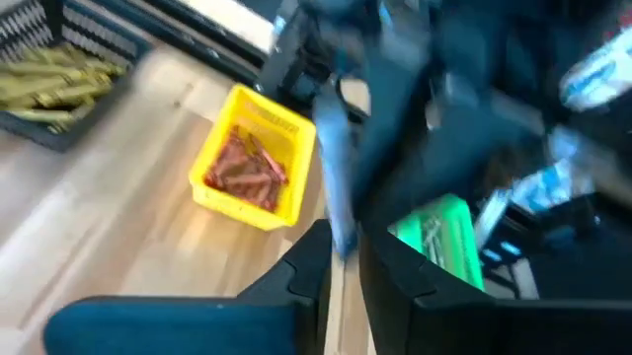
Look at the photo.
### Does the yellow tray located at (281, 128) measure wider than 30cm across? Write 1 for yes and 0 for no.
0

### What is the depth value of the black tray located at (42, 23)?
33.0cm

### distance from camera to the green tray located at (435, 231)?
50.9cm

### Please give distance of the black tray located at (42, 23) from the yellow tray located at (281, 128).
27.3cm

